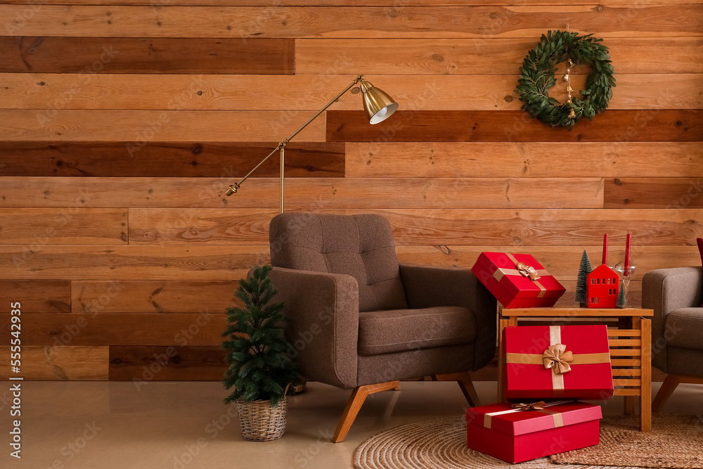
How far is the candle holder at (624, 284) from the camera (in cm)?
249.2
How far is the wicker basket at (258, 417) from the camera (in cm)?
231.1
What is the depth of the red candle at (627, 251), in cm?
250.2
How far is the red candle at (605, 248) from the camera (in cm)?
255.1
